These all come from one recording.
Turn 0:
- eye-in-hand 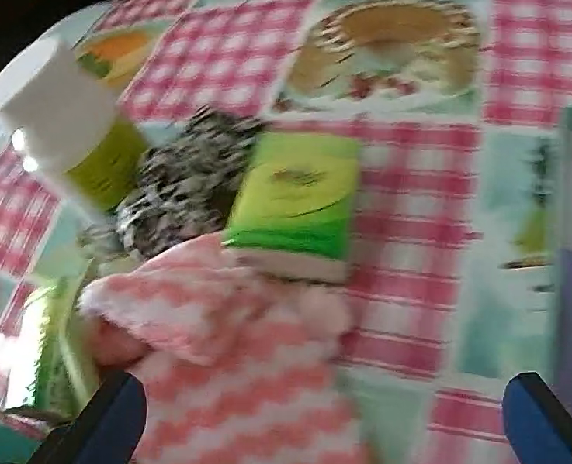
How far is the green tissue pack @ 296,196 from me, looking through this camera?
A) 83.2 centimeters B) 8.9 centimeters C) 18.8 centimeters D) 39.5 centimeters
C) 18.8 centimeters
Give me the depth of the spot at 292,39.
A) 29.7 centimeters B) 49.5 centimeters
A) 29.7 centimeters
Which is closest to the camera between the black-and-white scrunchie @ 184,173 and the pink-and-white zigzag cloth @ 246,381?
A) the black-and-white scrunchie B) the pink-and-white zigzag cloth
B) the pink-and-white zigzag cloth
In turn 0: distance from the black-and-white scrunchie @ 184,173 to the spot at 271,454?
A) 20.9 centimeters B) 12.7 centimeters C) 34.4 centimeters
B) 12.7 centimeters
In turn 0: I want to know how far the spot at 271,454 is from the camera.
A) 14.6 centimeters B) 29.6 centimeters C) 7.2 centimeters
A) 14.6 centimeters
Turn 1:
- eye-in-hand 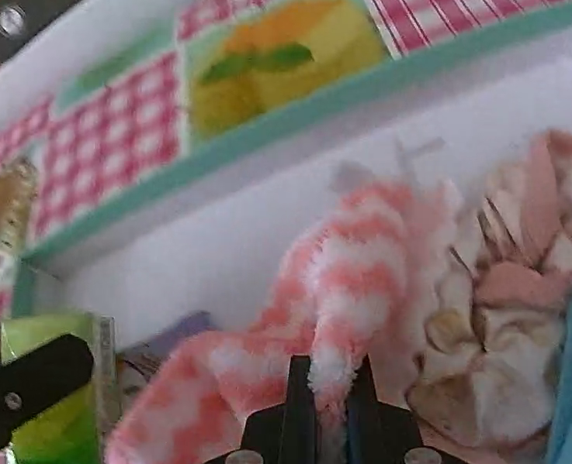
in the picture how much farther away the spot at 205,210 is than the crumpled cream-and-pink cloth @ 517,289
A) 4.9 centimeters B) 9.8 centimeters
B) 9.8 centimeters
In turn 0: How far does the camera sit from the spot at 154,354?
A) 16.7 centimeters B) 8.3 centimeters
A) 16.7 centimeters
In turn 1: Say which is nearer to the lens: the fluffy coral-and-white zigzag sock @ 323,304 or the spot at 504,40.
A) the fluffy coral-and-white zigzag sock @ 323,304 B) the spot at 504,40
A) the fluffy coral-and-white zigzag sock @ 323,304
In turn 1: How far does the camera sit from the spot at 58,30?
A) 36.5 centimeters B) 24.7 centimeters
A) 36.5 centimeters
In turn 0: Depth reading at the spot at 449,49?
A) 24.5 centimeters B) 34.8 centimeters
A) 24.5 centimeters
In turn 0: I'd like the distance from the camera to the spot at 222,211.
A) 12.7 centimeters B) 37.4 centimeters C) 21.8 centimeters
C) 21.8 centimeters
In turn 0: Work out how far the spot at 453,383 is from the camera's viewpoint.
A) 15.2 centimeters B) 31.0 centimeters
A) 15.2 centimeters
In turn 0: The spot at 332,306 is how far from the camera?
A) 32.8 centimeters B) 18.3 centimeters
B) 18.3 centimeters
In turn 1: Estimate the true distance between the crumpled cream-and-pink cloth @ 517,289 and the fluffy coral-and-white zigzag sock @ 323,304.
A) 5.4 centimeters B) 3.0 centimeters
A) 5.4 centimeters
